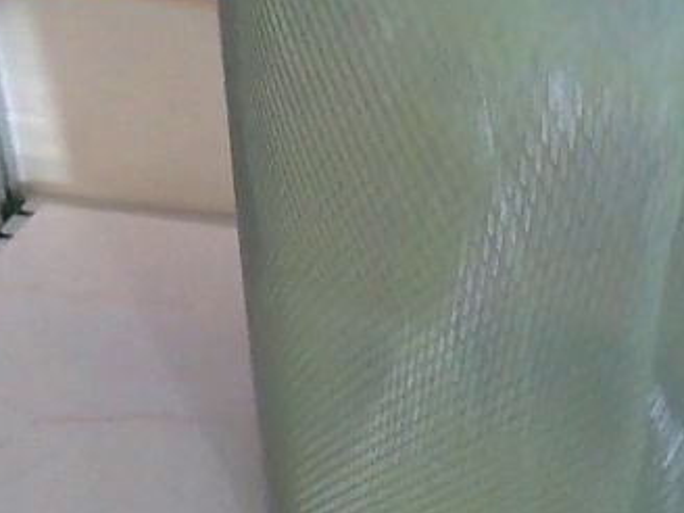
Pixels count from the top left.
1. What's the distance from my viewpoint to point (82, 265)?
About 18.4in.
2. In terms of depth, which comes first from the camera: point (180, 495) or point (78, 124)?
Point (180, 495).
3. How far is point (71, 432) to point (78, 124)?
approx 9.4in
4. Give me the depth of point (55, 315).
Looks like 16.9in.
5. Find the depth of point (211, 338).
It's roughly 16.4in from the lens.
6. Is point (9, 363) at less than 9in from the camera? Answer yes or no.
no
